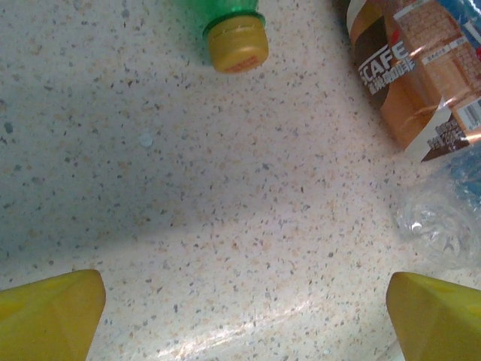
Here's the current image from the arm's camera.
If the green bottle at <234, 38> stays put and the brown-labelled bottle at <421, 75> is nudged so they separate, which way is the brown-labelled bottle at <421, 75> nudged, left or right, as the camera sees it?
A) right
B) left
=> A
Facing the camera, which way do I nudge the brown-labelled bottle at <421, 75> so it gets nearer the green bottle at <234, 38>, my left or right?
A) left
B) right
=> B
